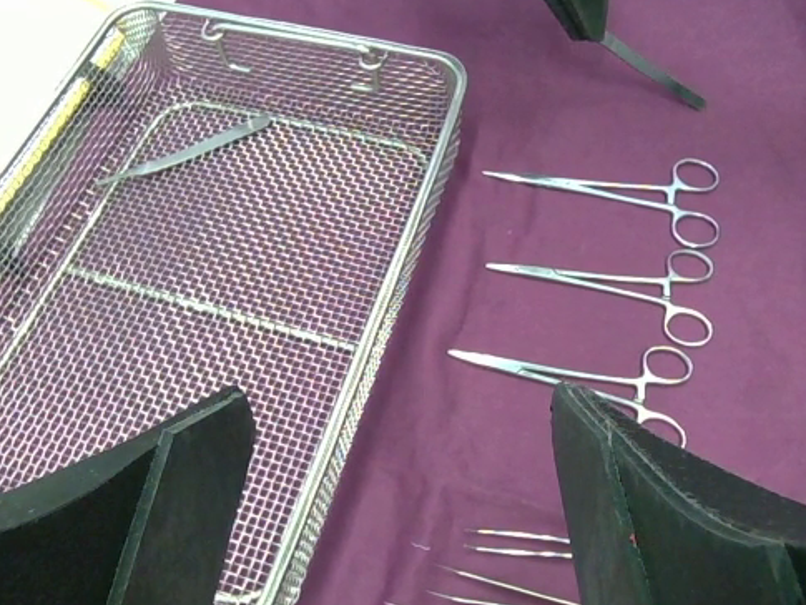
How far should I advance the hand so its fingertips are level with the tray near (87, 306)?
approximately 187 millimetres
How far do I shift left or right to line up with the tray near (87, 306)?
207 millimetres left
